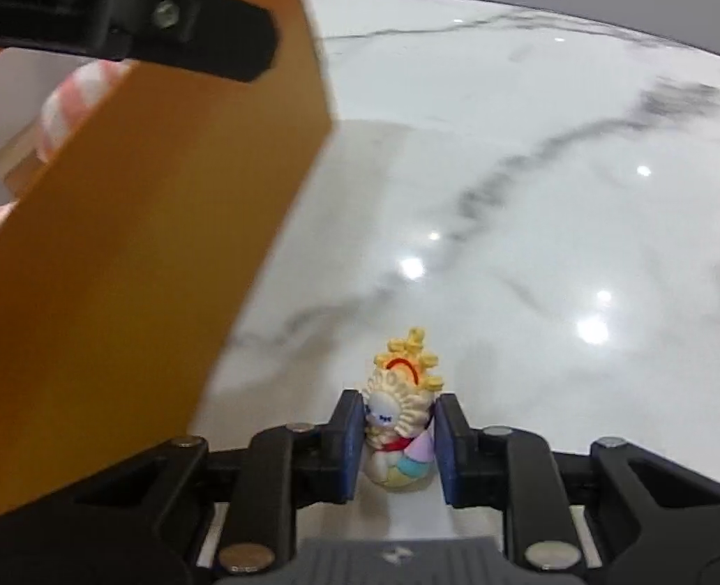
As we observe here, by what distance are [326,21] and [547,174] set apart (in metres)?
0.24

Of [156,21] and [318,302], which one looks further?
[318,302]

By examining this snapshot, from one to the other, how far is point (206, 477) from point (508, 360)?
131 mm

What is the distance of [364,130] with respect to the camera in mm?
283

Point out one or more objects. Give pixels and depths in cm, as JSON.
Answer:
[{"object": "small yellow-haired doll figurine", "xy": [400, 427], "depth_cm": 14.0}, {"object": "orange box", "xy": [131, 245], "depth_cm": 15.0}]

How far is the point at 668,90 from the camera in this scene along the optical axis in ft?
0.86

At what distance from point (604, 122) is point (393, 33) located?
0.17m

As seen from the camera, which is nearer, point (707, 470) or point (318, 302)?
point (707, 470)

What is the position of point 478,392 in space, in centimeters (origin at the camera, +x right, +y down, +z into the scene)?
(4.3, 3.7, 18.4)

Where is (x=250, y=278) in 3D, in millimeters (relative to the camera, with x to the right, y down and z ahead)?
(-48, -6, 225)

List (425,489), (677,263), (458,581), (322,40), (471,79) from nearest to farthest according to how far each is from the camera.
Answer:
(458,581) < (425,489) < (677,263) < (471,79) < (322,40)

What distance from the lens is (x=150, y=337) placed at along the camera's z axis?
165 millimetres

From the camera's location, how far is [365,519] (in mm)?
165

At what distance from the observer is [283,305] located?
0.22 meters

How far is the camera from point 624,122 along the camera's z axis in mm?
251

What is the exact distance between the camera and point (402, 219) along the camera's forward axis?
0.783 feet

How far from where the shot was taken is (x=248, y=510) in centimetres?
7.0

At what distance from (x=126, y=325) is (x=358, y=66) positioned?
24.7cm
